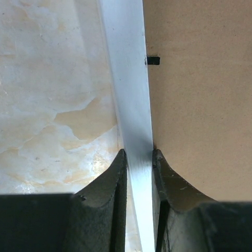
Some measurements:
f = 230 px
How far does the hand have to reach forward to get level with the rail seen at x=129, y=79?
2.5 cm from the fingertips.
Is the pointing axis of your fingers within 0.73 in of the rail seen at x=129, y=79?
No
